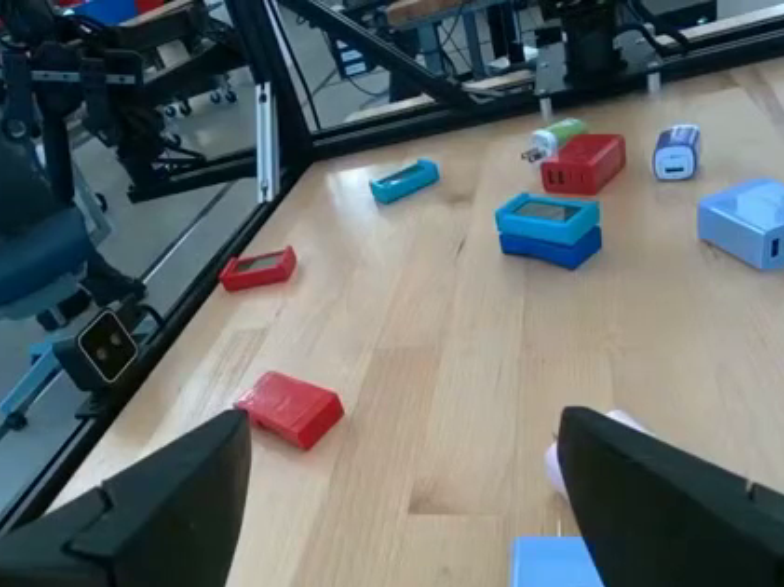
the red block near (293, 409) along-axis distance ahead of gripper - 21 centimeters
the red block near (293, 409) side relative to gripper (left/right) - Left
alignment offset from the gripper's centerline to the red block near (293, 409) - Left by 5 centimeters, down by 11 centimeters
